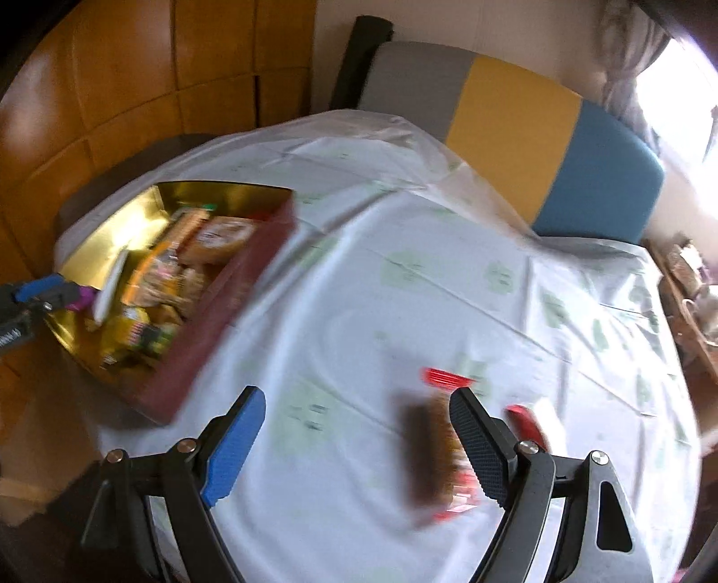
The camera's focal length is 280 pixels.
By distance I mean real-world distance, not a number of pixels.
**Question:** distance the point at (300, 183) and the point at (320, 510)
**Answer:** 425 millimeters

**Question:** distance the point at (559, 445) and the point at (428, 262)
**Answer:** 249 millimeters

**Question:** distance the point at (412, 522) and the point at (448, 145)
**Answer:** 956 millimeters

**Question:** What's the z-distance of the point at (559, 445) from the camera?
**Answer:** 183 millimeters

**Question:** is the point at (448, 145) nearer to camera compared to the point at (385, 491)
Answer yes or no.
**Answer:** No

**Question:** Of the point at (300, 183) and the point at (428, 262), which lies nearer to the camera?
**Answer:** The point at (428, 262)

**Question:** Give me the depth of the point at (320, 510).
**Answer:** 155 millimeters

**Question:** From where this photo was taken, how far away is the point at (412, 522)?
**Answer:** 155 millimeters

